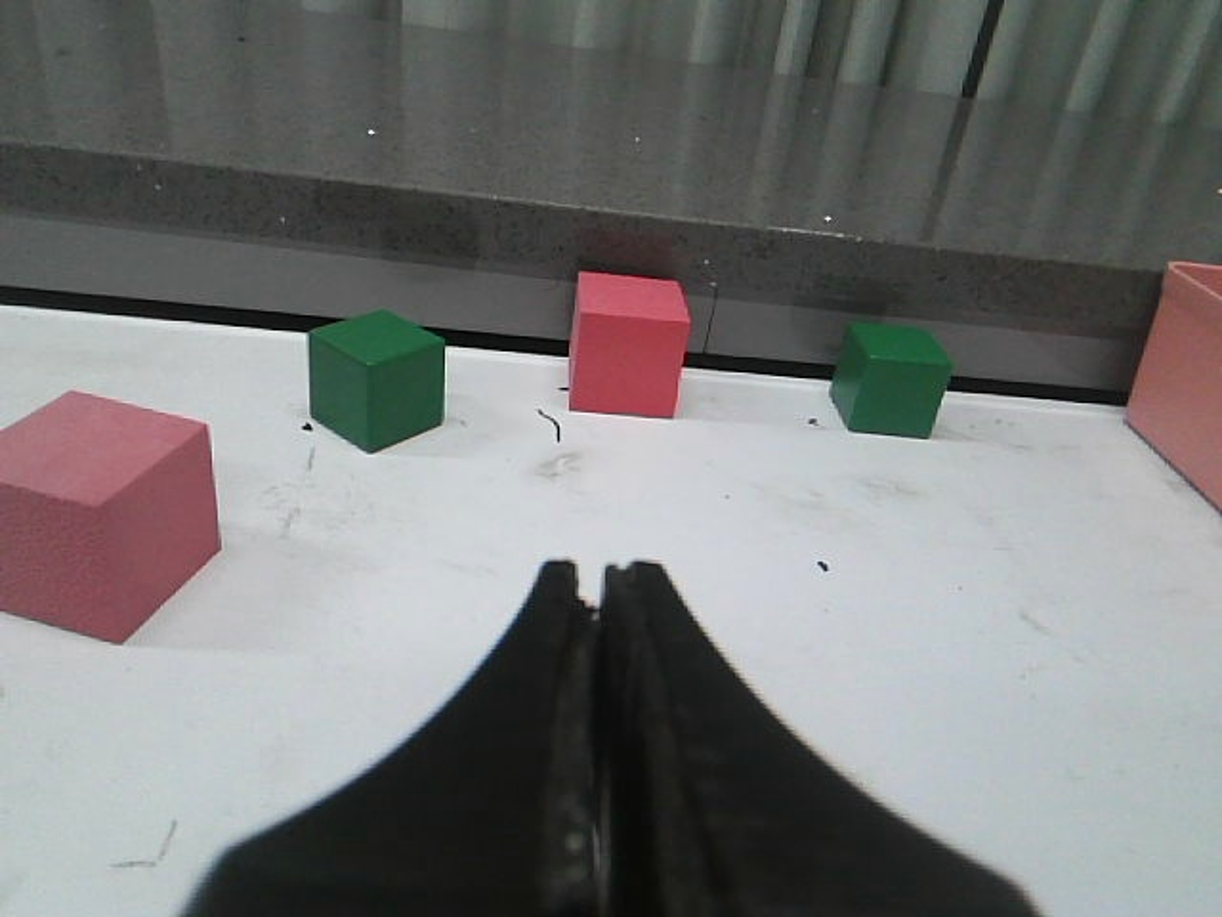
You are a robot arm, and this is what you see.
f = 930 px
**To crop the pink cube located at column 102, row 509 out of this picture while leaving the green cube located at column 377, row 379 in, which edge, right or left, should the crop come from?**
left

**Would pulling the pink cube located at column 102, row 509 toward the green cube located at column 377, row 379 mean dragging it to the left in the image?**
no

